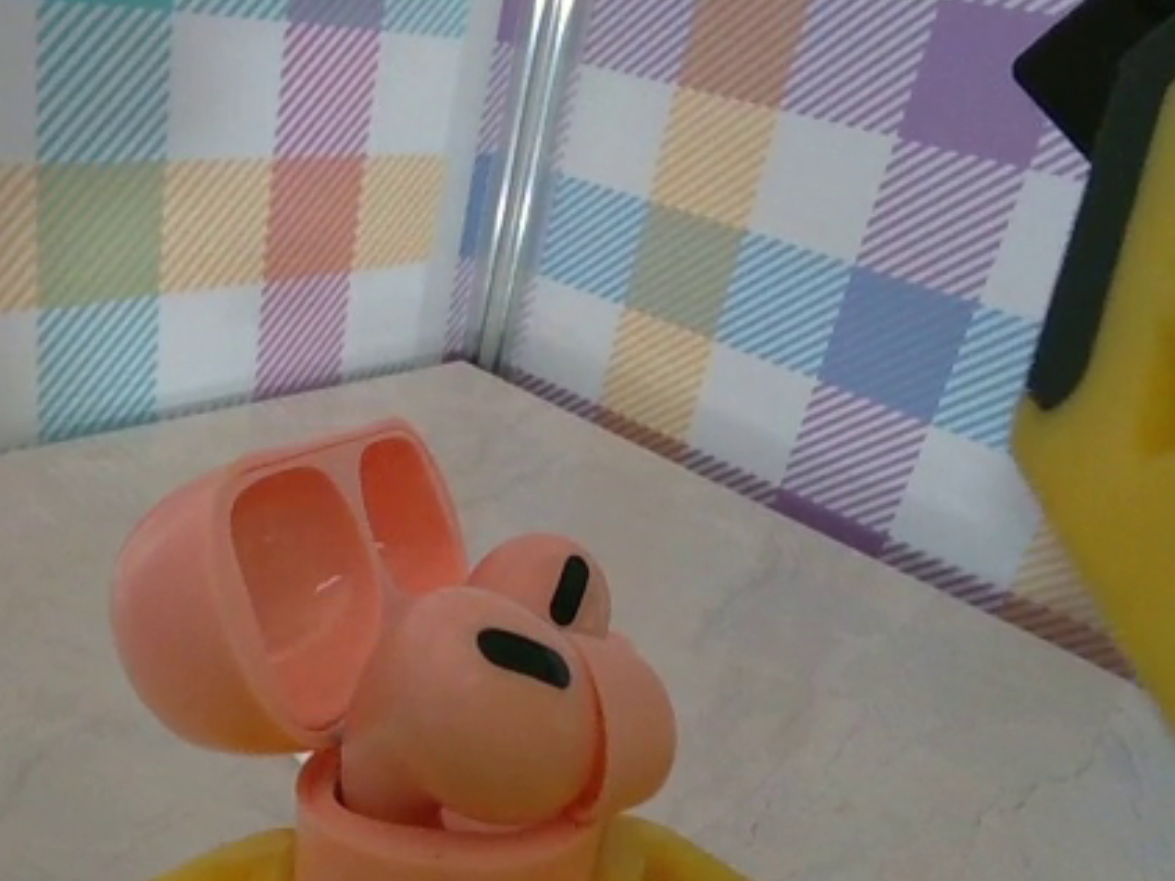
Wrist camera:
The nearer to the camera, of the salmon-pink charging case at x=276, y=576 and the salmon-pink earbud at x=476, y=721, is the salmon-pink earbud.
